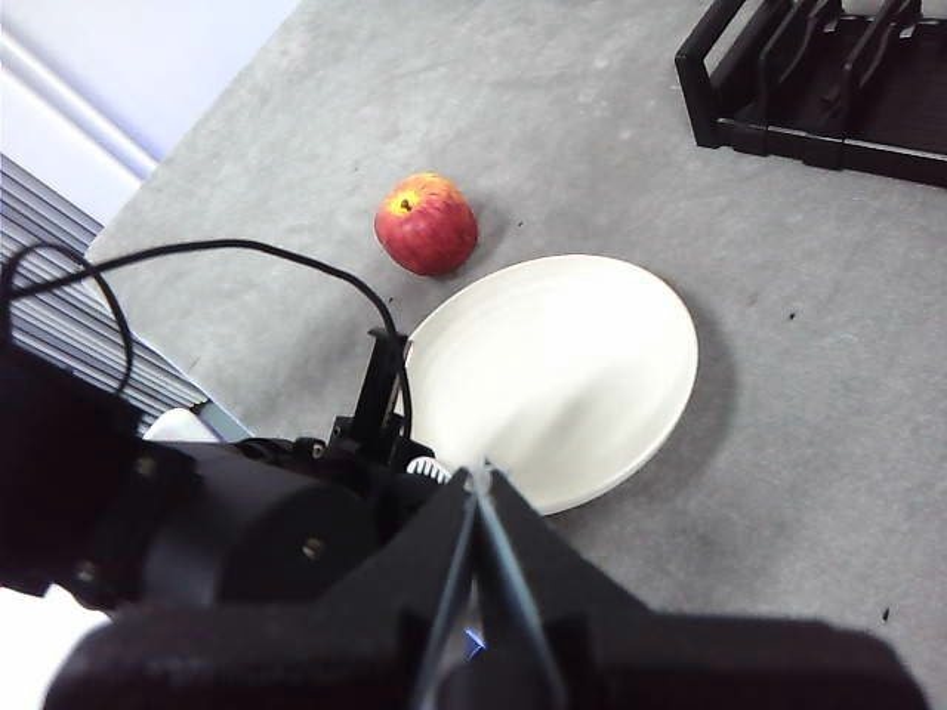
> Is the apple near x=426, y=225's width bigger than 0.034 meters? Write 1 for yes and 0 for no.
1
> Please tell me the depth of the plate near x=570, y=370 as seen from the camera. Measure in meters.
0.440
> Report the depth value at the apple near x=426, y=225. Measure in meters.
0.485
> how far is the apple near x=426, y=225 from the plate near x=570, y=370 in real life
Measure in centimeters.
15.0
